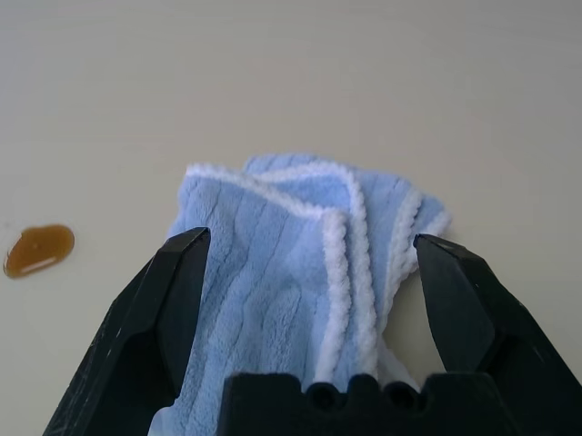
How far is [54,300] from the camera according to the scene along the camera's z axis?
20.4cm

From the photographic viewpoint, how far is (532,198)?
214 mm

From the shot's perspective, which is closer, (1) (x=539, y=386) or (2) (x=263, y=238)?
(1) (x=539, y=386)

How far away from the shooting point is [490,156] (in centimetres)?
23.3

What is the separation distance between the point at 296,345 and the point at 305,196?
6.8 centimetres

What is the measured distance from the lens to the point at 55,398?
177 mm

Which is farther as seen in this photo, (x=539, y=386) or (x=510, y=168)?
(x=510, y=168)

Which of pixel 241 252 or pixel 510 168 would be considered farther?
pixel 510 168

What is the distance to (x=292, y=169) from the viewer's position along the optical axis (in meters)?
0.18

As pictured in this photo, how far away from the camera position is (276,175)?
0.18 metres

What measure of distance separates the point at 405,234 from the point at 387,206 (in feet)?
0.05

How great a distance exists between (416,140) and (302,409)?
224 millimetres

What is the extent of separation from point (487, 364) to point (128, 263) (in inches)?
7.57

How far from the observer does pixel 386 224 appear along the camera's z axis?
0.16 meters

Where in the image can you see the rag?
(300,273)

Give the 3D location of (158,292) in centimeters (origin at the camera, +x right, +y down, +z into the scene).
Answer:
(-3.0, 1.7, 8.3)

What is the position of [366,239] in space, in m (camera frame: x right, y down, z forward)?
(0.033, 0.009, 0.148)

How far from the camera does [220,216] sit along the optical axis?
0.534 feet
